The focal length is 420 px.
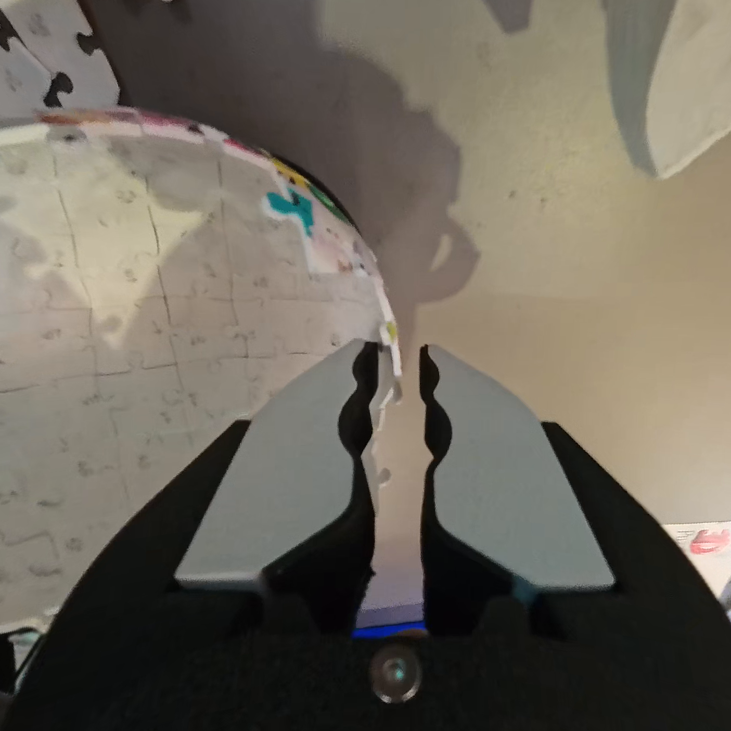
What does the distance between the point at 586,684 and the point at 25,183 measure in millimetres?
156

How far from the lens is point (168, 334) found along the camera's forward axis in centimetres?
17.3

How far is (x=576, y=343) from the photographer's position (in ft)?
0.572

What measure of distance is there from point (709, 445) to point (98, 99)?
0.966ft

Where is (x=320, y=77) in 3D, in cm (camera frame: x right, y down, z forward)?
(-1.2, -8.5, 13.1)

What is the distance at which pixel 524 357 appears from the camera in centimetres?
18.3

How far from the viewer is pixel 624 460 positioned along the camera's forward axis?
21.5 centimetres

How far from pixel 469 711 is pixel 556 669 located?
1.2 centimetres

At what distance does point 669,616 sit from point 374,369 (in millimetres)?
81

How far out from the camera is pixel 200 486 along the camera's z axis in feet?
0.260

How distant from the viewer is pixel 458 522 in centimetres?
6.9

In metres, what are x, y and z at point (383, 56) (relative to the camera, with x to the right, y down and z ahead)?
(0.006, -0.088, 0.125)

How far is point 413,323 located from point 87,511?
133 millimetres

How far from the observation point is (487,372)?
0.628 ft

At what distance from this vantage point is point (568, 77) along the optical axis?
0.120 meters

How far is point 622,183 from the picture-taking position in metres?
0.134

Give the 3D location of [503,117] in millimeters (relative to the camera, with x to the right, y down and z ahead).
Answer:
(43, -76, 129)
